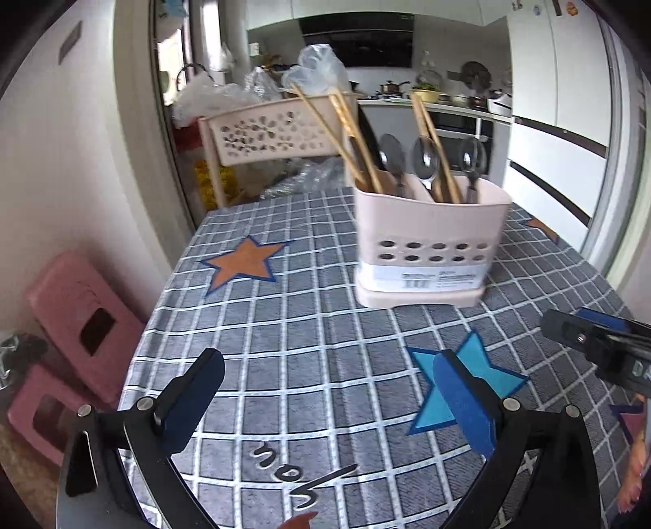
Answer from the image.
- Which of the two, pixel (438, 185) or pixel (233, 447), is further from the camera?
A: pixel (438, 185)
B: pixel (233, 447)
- A
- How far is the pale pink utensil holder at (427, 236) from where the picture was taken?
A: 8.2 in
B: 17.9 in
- A
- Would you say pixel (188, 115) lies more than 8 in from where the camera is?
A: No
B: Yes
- B
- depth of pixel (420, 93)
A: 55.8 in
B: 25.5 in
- A
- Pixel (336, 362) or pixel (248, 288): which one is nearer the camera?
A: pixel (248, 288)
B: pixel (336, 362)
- B
